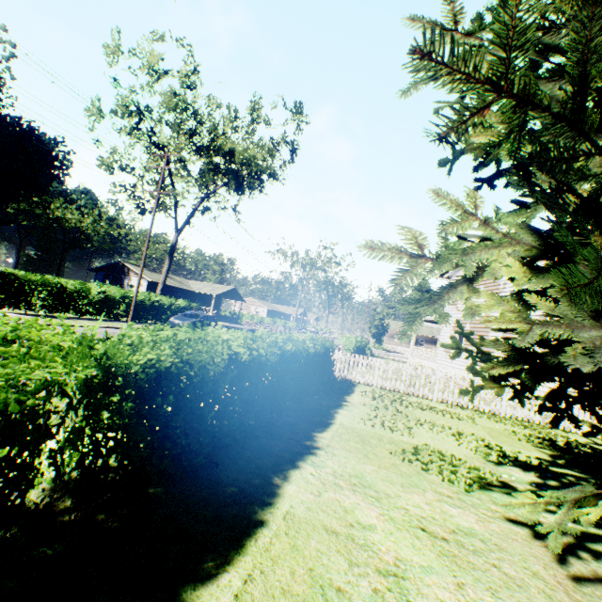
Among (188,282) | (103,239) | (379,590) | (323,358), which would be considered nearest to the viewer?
(379,590)

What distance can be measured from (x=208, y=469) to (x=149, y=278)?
4431cm

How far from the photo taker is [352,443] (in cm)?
616

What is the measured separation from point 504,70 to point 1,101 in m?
77.4

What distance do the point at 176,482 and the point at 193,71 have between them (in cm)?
2360

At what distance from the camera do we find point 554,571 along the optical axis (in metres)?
3.38

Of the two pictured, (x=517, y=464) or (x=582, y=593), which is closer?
(x=582, y=593)

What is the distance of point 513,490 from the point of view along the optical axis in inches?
209

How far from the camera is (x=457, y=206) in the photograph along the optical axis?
12.1ft

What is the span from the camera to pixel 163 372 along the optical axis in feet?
10.3

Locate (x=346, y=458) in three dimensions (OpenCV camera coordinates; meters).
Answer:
(0.82, 2.82, 5.38)

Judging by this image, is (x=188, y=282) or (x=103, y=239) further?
(x=103, y=239)

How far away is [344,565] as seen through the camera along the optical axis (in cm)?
291

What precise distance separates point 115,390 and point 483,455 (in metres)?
7.53

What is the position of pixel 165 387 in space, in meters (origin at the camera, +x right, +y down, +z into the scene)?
(-1.42, 0.90, 3.14)

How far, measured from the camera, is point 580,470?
7086 millimetres

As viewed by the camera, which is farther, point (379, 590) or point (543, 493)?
point (543, 493)

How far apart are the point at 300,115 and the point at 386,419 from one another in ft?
86.5

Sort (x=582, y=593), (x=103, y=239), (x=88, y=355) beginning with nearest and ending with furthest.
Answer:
(x=88, y=355), (x=582, y=593), (x=103, y=239)

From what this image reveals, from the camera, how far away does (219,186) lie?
30.1 meters

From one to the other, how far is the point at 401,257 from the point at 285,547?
345 centimetres

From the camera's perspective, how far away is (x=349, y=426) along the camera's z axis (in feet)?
23.7

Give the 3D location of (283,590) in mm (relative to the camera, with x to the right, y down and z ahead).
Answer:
(-146, 2427, 2525)
